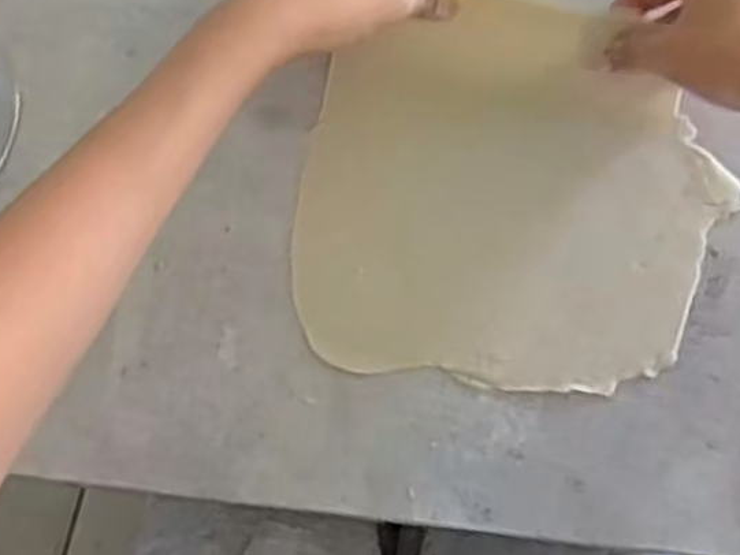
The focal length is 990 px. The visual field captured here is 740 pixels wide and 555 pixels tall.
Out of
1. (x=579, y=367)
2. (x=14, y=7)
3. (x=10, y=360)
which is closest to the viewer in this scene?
(x=10, y=360)

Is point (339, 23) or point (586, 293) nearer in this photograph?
point (339, 23)

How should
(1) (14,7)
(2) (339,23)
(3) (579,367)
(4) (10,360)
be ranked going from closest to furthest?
(4) (10,360) < (2) (339,23) < (3) (579,367) < (1) (14,7)

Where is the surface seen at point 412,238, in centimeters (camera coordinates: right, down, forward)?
(2.0, -2.0, 47.0)

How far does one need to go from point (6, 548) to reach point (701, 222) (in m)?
0.660

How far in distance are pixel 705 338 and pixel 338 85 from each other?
206 mm

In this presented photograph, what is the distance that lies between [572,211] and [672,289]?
0.182 feet

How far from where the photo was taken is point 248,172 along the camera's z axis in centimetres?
47.2

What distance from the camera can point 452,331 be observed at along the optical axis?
455 millimetres

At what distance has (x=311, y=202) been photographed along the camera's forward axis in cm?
47.1

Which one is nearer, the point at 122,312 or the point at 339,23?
the point at 339,23

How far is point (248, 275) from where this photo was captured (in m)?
0.460

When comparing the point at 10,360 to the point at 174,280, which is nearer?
the point at 10,360

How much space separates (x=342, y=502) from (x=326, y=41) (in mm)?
191

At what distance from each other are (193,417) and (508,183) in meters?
0.180

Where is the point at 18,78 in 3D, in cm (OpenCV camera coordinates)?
(-17.7, -10.0, 48.2)

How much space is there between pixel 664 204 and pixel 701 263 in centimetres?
3.1

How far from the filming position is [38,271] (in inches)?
12.84

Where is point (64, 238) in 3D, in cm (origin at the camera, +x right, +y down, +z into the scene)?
(-10.3, -1.4, 33.2)

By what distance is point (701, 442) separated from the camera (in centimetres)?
43.9

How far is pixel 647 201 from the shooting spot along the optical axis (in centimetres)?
46.7

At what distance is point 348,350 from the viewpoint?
1.478ft

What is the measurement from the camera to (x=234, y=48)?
0.374m
